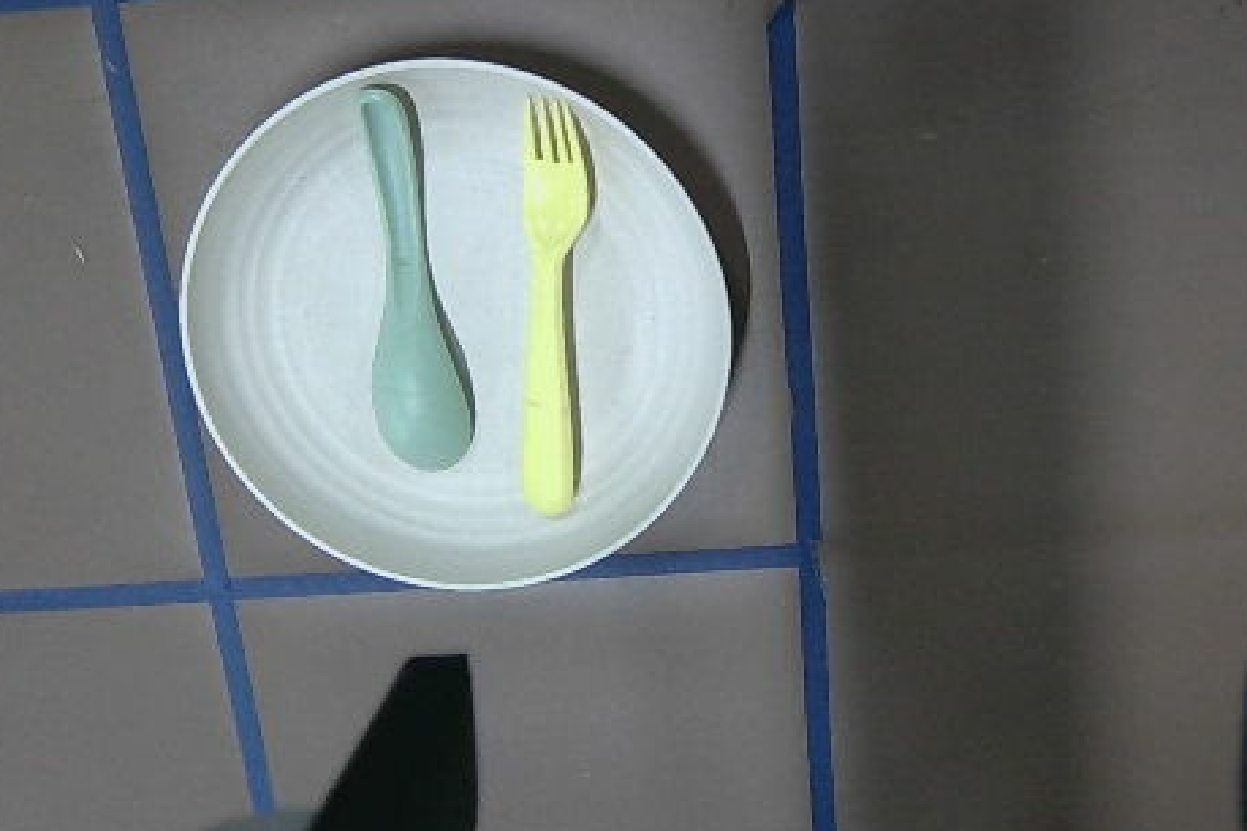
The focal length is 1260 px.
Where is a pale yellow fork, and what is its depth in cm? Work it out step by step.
Position in the image: (552, 340)
Endpoints: (558, 99), (558, 517)
Apparent size = 517 - 99 = 418 px
Real size ≈ 16.2 cm
Depth = focal length × real size / apparent size = 1260 × 16.2 / 418 = 48.8 cm
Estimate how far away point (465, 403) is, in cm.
48.5
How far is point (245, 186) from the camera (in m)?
0.456
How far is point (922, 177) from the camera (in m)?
0.465
